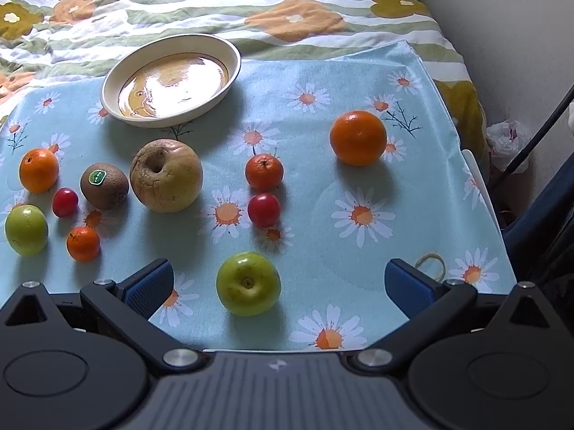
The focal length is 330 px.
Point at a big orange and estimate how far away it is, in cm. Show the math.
Location: (356, 135)
Opposite edges: (329, 138), (386, 138)
Span in the image = 386 − 329 = 57 px
True span ≈ 5.9 cm
Depth = focal length × true span ÷ span in the image = 330 × 5.9 ÷ 57 = 34.2 cm
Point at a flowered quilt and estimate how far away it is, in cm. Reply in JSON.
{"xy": [44, 36], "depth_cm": 92.5}
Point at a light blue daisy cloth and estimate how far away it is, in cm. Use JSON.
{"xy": [416, 205], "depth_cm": 32.2}
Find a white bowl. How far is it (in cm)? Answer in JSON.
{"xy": [196, 44], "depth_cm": 46.5}
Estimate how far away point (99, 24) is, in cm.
93.6
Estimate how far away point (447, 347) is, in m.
0.055
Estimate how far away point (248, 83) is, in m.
0.438
